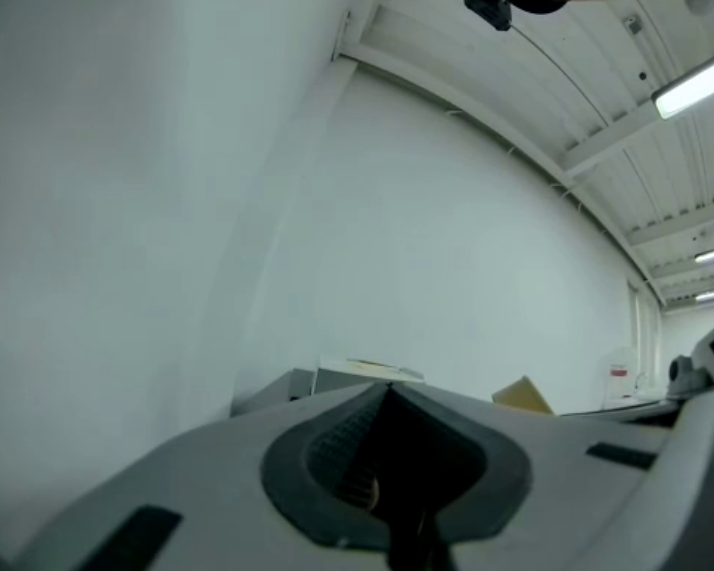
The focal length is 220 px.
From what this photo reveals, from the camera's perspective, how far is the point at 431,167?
103.5 cm

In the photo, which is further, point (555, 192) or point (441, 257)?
point (555, 192)

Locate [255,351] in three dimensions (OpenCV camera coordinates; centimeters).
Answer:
(-34.0, 22.3, 71.6)

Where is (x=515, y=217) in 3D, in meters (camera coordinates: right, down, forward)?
(0.990, -0.420, 1.150)

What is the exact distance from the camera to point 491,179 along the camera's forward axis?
1.149m

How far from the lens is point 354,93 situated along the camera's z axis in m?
1.005

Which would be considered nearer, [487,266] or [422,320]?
[422,320]

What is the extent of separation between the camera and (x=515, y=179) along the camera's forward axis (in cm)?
121.8

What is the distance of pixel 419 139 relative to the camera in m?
1.051

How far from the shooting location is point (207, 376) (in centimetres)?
59.8

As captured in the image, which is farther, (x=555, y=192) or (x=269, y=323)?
(x=555, y=192)

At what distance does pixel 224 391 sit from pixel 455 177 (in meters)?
1.387

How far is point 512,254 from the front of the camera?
1089 millimetres

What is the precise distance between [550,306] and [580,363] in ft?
2.024

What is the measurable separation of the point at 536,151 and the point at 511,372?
5.055ft

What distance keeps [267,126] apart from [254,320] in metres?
0.669

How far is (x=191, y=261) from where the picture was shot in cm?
50.1

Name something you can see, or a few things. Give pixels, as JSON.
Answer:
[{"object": "bare white wall", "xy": [133, 186]}]
